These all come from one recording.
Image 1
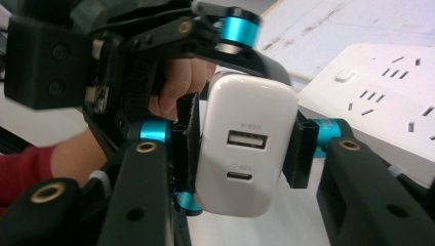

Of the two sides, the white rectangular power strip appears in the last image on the right.
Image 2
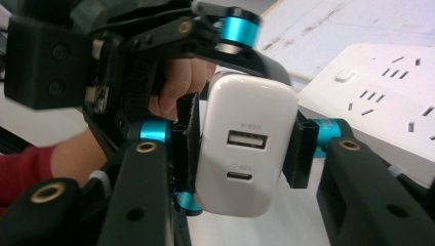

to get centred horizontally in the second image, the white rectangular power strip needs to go left.
